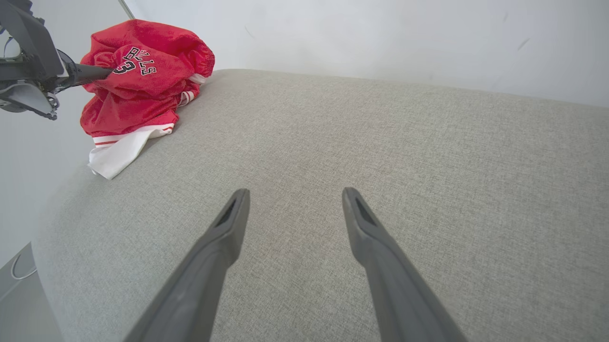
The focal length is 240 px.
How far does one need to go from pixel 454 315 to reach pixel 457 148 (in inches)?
5.50

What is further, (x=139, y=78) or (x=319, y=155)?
(x=139, y=78)

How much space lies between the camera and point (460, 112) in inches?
9.66

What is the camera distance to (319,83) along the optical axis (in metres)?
0.355

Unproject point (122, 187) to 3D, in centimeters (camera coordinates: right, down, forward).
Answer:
(-23.7, 2.4, 30.2)

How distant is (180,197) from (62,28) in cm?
83.7

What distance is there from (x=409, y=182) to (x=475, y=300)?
0.303 ft

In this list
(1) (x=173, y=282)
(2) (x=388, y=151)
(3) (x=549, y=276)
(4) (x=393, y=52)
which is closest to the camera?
(1) (x=173, y=282)

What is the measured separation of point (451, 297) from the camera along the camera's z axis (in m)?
0.138

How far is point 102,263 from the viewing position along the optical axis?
0.772 ft

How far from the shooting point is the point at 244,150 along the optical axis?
0.895ft

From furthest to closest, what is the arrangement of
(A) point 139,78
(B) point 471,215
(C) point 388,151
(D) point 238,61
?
(D) point 238,61 → (A) point 139,78 → (C) point 388,151 → (B) point 471,215

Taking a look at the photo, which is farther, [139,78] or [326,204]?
[139,78]

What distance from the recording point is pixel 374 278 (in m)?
0.073

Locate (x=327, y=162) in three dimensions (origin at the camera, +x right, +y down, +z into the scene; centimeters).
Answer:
(2.4, -0.7, 23.1)

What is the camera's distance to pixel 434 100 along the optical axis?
27.1 centimetres

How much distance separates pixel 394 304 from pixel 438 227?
0.128 metres

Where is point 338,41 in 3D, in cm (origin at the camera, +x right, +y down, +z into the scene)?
(7.3, -26.3, 47.4)

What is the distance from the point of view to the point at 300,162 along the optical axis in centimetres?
23.9

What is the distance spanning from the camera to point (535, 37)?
302 mm

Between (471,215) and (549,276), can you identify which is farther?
(471,215)

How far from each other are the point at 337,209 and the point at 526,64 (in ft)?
1.256

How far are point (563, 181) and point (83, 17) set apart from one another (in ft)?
3.692
